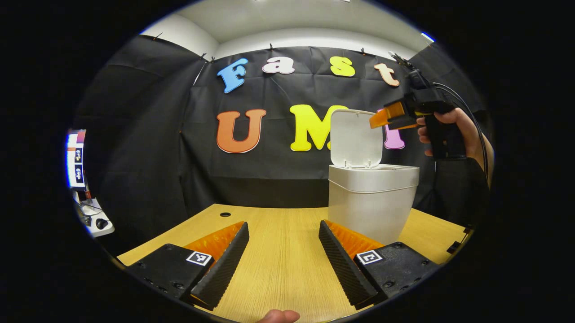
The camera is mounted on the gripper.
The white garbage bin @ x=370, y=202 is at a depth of 9in.
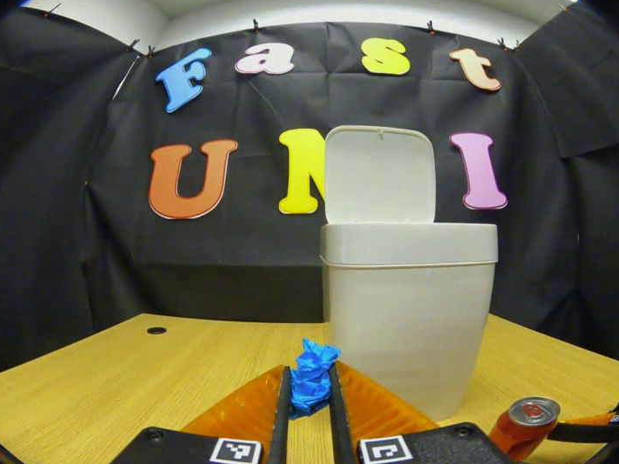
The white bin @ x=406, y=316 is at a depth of 9in.
